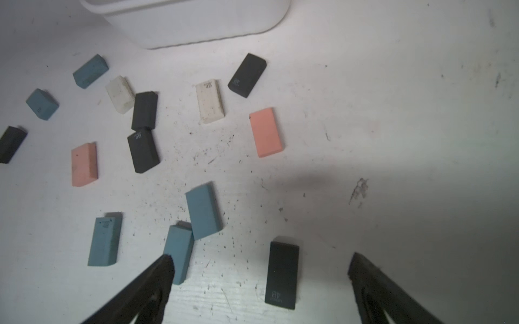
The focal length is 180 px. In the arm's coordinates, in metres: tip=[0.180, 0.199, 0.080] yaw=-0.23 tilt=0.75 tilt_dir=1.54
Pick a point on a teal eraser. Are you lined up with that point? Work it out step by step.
Teal eraser: pixel (103, 247)
Spot straight below the gripper: (275, 244)
Gap right in the picture ≈ -0.176 m
Gap up in the picture ≈ -0.007 m
Picture right, in the arm's axes = (cos(yaw), sin(yaw)) = (cos(-0.23), sin(-0.23)) = (0.974, -0.228)
Picture up, in the arm's axes = (-sin(yaw), cos(yaw)) = (0.228, 0.974)
Move = gap right × picture right + gap up × picture up = -0.176 × (0.974, -0.228) + (-0.007) × (0.228, 0.974) = (-0.173, 0.033) m
Target = tip + move = (0.180, 0.199) + (-0.173, 0.033) = (0.007, 0.232) m
Distance to move = √((-0.173)² + 0.033²) = 0.176 m
Lined up (within 0.02 m)? 0.176 ≥ 0.02, so no
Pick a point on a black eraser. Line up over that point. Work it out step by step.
Black eraser: pixel (253, 65)
Spot straight below the gripper: (275, 244)
Gap right in the picture ≈ -0.022 m
Gap up in the picture ≈ 0.176 m
Picture right, in the arm's axes = (cos(yaw), sin(yaw)) = (cos(-0.23), sin(-0.23)) = (0.974, -0.228)
Picture up, in the arm's axes = (-sin(yaw), cos(yaw)) = (0.228, 0.974)
Move = gap right × picture right + gap up × picture up = -0.022 × (0.974, -0.228) + 0.176 × (0.228, 0.974) = (0.019, 0.176) m
Target = tip + move = (0.180, 0.199) + (0.019, 0.176) = (0.199, 0.375) m
Distance to move = √(0.019² + 0.176²) = 0.177 m
Lined up before the move (within 0.02 m)? 0.177 ≥ 0.02, so no
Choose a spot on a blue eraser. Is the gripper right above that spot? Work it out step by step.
Blue eraser: pixel (94, 68)
Spot straight below the gripper: (275, 244)
Gap right in the picture ≈ -0.249 m
Gap up in the picture ≈ 0.207 m
Picture right, in the arm's axes = (cos(yaw), sin(yaw)) = (cos(-0.23), sin(-0.23)) = (0.974, -0.228)
Picture up, in the arm's axes = (-sin(yaw), cos(yaw)) = (0.228, 0.974)
Move = gap right × picture right + gap up × picture up = -0.249 × (0.974, -0.228) + 0.207 × (0.228, 0.974) = (-0.195, 0.258) m
Target = tip + move = (0.180, 0.199) + (-0.195, 0.258) = (-0.015, 0.457) m
Distance to move = √((-0.195)² + 0.258²) = 0.323 m
Lined up (within 0.02 m)? 0.323 ≥ 0.02, so no
